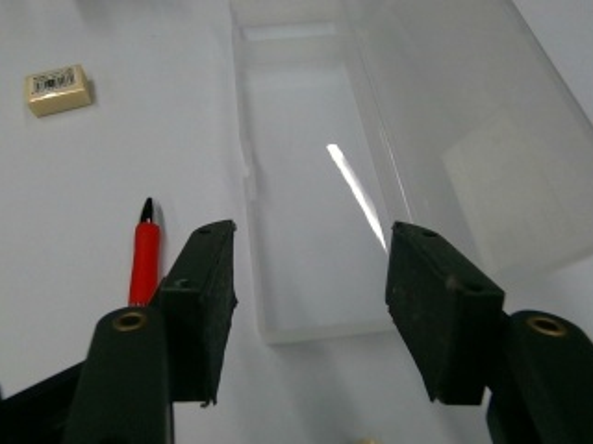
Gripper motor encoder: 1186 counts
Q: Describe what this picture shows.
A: An open black gripper is above a pale table with an open, empty clear plastic box, a red pen with a black tip, and a small yellowish block with a barcode on it.
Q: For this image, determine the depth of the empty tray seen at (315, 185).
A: Approx. 20.9 cm
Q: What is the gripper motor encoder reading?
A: The gripper motor encoder reads 1186 counts.
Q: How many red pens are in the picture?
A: One
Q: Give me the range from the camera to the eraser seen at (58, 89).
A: Approx. 21.9 cm
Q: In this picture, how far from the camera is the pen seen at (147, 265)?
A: Approx. 17.4 cm
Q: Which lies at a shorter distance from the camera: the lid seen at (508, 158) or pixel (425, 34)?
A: The lid seen at (508, 158)
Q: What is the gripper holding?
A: Nothing
